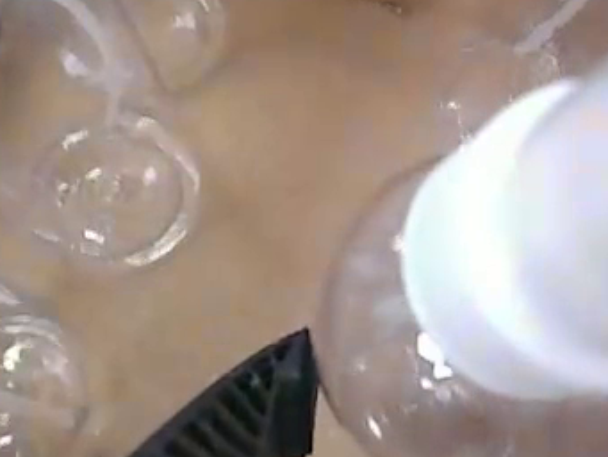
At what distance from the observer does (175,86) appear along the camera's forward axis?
25.0 centimetres

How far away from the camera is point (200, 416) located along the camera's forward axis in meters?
0.111

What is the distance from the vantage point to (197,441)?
10.8 cm

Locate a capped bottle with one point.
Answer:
(455,407)

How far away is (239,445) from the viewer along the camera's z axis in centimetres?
10.8

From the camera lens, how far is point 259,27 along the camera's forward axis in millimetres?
257

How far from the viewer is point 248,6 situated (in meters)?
0.259
